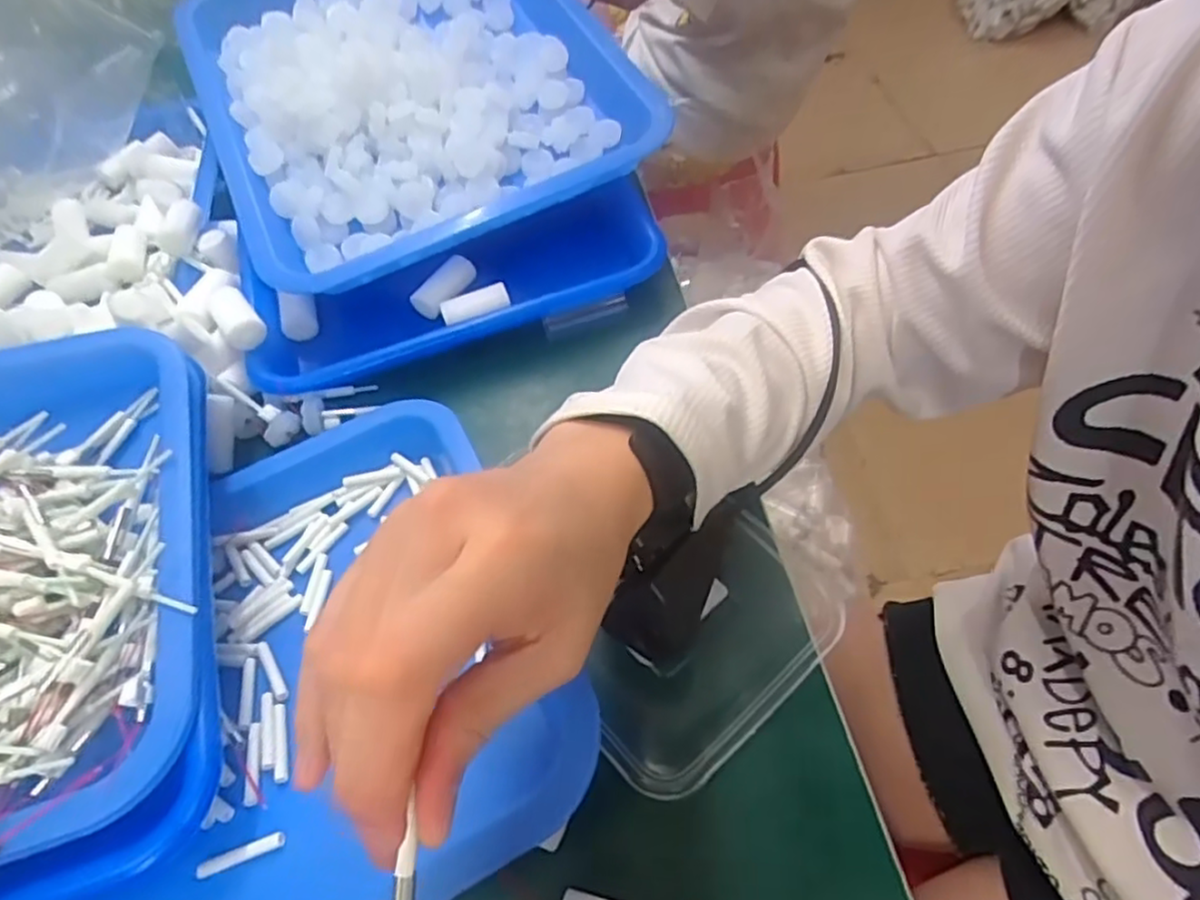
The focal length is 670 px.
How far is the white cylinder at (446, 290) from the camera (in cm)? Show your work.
Opposite edges: (418, 312), (471, 261)
Physical span ≈ 4.6 cm
Apparent span = √((471 − 418)² + (312 − 261)²) = 74 px
Depth = focal length × physical span ÷ apparent span = 670 × 4.6 ÷ 74 = 41.6 cm
